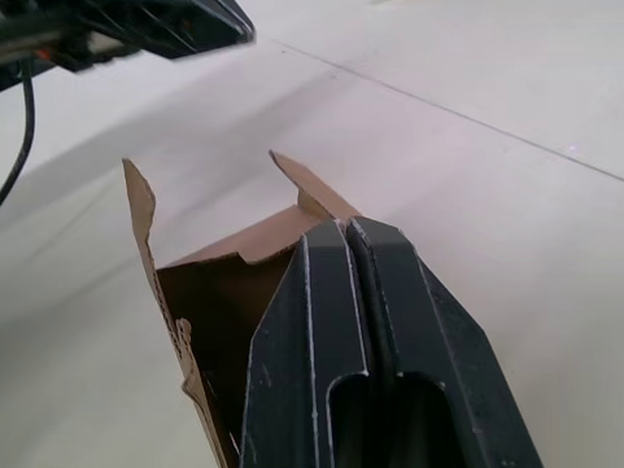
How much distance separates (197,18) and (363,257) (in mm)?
123

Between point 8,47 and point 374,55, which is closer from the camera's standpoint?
point 8,47

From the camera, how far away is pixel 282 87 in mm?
439

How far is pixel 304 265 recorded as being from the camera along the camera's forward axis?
7.4 centimetres

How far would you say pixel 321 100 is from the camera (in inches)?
16.22

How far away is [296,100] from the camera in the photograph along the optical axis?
420 mm

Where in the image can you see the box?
(209,305)

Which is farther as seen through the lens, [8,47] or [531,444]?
[8,47]

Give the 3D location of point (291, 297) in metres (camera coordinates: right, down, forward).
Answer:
(-0.003, 0.009, 0.069)

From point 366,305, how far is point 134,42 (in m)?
0.15

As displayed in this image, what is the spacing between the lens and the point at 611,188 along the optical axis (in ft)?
0.90

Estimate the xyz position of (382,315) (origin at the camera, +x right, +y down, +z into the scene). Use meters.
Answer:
(0.009, 0.011, 0.067)

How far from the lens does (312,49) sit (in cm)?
47.5

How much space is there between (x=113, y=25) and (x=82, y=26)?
16 mm

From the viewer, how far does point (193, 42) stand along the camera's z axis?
17.1 centimetres

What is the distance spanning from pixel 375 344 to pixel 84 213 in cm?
34.1

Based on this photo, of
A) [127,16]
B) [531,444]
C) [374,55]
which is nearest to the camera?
[531,444]

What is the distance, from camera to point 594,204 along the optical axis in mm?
269
